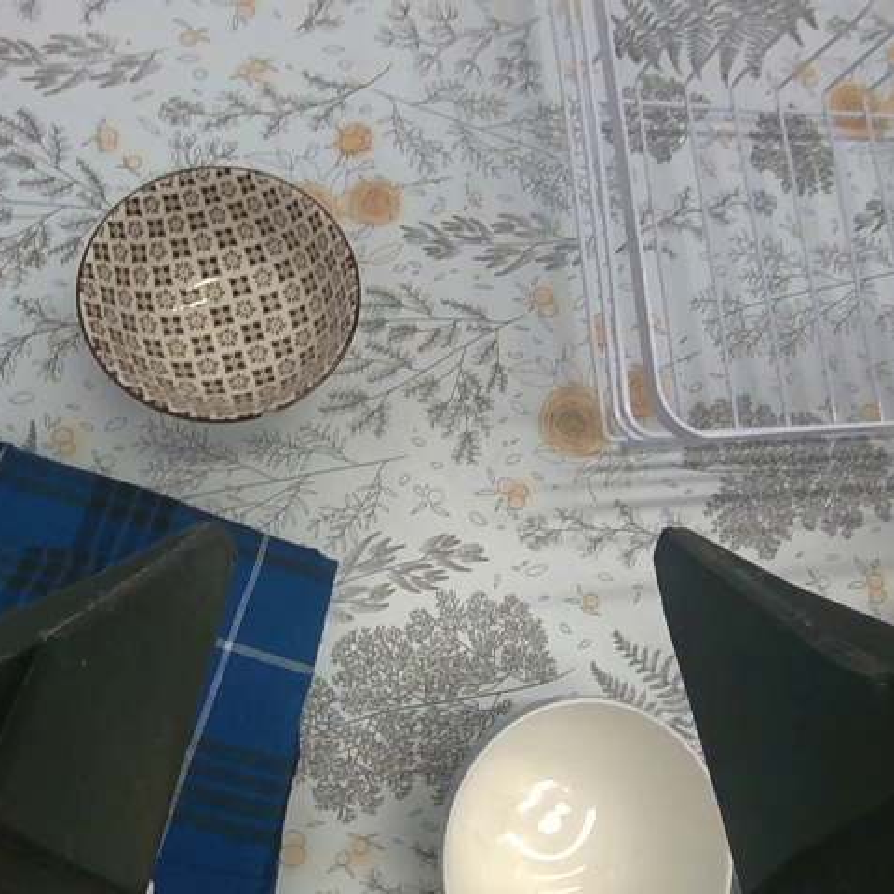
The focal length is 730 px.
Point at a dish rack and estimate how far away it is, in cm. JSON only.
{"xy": [822, 246], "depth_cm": 43.5}
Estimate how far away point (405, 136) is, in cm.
40.7
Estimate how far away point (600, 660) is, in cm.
36.4
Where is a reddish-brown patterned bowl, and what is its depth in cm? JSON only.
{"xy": [216, 278], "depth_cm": 35.9}
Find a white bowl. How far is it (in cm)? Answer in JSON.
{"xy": [585, 799], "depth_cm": 34.7}
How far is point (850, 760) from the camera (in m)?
0.079
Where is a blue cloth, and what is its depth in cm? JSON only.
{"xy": [13, 526], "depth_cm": 31.5}
